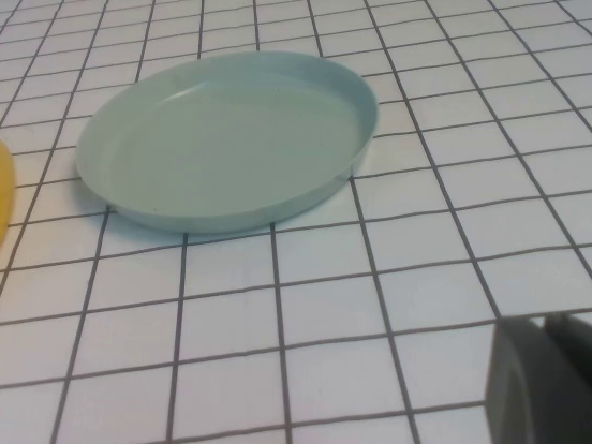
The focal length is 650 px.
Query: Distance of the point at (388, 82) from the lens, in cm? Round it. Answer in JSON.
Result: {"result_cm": 47}
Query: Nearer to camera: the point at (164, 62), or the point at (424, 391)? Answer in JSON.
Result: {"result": "point at (424, 391)"}
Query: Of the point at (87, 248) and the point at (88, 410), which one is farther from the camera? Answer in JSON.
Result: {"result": "point at (87, 248)"}
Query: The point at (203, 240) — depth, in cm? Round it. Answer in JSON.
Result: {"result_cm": 36}
